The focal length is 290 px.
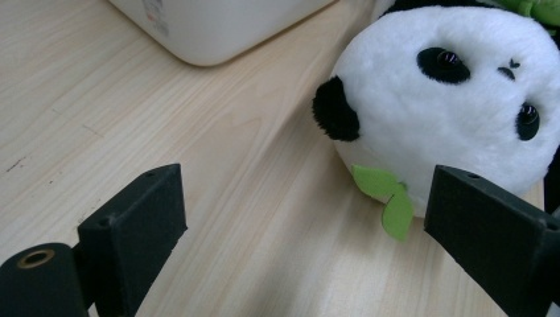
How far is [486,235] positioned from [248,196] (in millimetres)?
143

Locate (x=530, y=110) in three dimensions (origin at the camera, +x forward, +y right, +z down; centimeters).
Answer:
(14.2, 12.6, -2.4)

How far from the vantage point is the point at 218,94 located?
23.6 cm

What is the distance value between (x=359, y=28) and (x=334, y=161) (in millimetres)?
182

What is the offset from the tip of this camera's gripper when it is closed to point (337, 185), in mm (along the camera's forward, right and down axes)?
(98, 32, 14)

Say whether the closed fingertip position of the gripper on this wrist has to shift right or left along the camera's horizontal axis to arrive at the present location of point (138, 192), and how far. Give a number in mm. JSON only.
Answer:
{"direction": "left", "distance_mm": 47}

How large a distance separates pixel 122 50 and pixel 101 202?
13.9cm

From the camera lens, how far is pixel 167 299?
6.18 inches

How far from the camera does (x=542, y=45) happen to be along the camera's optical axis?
0.456 ft

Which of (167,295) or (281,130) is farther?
(281,130)

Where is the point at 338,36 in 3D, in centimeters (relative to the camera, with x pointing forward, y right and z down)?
(30.3, 6.4, -12.9)

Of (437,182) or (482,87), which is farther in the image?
(482,87)

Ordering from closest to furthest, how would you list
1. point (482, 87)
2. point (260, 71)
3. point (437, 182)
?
point (437, 182)
point (482, 87)
point (260, 71)

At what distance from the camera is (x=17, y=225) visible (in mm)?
163

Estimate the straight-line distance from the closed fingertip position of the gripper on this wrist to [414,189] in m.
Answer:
0.076

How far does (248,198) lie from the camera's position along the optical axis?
0.194 metres

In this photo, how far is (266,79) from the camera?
253mm

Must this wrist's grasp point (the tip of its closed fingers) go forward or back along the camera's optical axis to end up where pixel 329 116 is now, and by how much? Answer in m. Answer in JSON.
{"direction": "forward", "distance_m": 0.047}

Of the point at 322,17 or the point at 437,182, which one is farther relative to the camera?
the point at 322,17

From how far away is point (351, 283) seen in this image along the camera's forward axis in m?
0.177

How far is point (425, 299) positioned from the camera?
0.588 ft

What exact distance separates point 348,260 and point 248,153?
10.0 cm

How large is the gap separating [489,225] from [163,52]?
10.25 inches

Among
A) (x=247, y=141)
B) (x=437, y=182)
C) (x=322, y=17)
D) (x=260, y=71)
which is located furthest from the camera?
(x=322, y=17)

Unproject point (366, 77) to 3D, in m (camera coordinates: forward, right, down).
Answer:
(0.155, 0.048, -0.044)

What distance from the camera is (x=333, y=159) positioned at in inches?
8.73

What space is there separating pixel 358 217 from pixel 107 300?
16.6 centimetres
